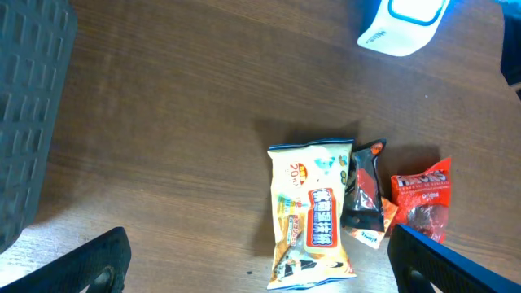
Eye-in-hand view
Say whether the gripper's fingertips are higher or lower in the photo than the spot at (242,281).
Higher.

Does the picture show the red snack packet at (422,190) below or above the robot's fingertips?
Above.

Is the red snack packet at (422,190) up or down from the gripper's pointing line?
Down.

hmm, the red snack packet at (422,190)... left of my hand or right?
Right.

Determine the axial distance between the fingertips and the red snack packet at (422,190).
About 10.3 inches.

